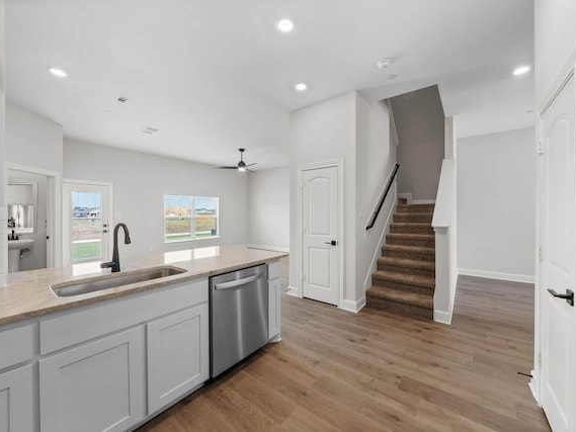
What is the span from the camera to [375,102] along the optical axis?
3.95 metres

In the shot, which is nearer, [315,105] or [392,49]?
[392,49]

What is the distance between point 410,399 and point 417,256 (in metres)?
2.45

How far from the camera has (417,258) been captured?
3.77m

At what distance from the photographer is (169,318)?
164 centimetres

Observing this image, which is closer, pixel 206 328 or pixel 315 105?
pixel 206 328

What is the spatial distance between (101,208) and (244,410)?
6.13m

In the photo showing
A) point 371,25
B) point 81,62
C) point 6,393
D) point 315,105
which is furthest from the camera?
point 315,105

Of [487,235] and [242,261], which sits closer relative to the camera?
[242,261]

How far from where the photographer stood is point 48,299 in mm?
1271

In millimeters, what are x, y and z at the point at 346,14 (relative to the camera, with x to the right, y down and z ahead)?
(501, -1697, 2030)

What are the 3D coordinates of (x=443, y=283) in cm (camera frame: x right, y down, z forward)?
(191, 83, 289)

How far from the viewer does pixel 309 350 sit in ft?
7.87

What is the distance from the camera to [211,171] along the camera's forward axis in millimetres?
8210

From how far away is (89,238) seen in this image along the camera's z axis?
592 cm

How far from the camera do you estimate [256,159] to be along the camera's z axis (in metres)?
7.37

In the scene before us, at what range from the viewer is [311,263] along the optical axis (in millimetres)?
3757

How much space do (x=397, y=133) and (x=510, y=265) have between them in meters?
3.69

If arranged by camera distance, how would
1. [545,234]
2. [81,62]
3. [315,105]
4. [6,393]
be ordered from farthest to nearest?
[315,105] > [81,62] > [545,234] > [6,393]

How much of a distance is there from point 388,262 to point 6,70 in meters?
5.49

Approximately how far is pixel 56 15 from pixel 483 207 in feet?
21.9

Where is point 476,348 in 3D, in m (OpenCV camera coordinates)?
(1.89, 1.32, 2.35)

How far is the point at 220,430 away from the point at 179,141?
547cm
